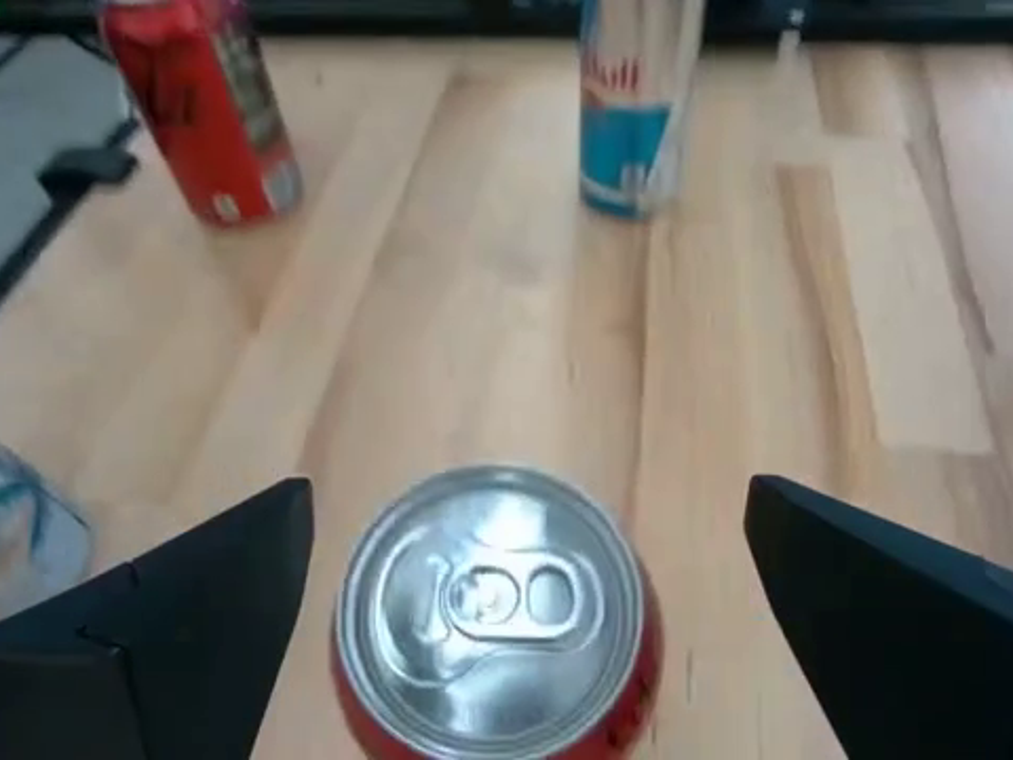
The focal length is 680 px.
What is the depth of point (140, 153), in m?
0.436
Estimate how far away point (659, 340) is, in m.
0.308
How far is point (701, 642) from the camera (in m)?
0.230
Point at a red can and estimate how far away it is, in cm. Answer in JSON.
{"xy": [180, 43], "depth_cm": 29.4}
